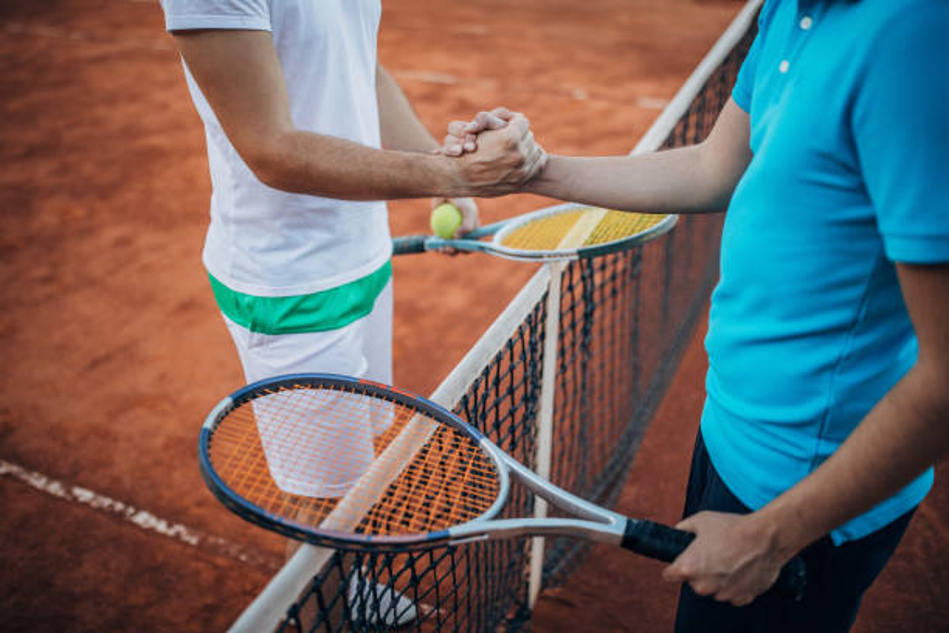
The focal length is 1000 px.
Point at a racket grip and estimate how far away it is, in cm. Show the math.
Position in the image: (681, 540)
Opposite edges: (625, 531), (805, 584)
Apparent size = sqrt((805 - 625)^2 + (584 - 531)^2) = 188 px
Actual size ≈ 20.2 cm
Depth = focal length * actual size / apparent size = 1000 * 20.2 / 188 = 107.4 cm
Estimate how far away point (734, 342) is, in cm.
106.8
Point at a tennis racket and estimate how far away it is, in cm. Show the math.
Position in the image: (394, 477)
Opposite edges: (203, 430), (804, 570)
Apparent size = sqrt((804 - 203)^2 + (570 - 430)^2) = 617 px
Actual size ≈ 77.7 cm
Depth = focal length * actual size / apparent size = 1000 * 77.7 / 617 = 125.9 cm
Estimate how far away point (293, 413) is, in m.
1.443
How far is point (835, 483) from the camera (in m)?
0.949
